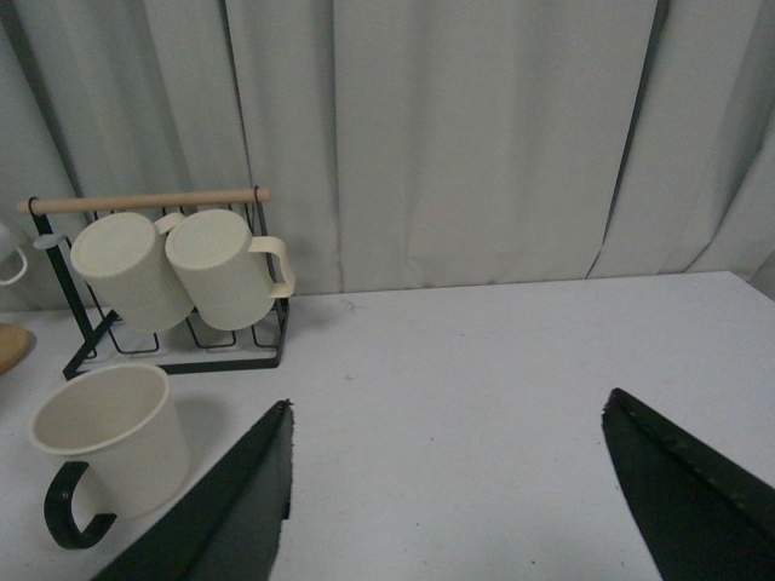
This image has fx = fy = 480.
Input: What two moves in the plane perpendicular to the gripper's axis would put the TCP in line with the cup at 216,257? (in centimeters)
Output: The gripper should go 15.9 cm left and 11.1 cm down.
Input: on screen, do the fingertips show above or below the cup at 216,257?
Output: The fingertips appear below the cup at 216,257 in the photo.
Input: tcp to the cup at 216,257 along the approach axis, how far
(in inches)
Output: It's 12.0 in.
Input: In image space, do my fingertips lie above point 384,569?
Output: Yes.
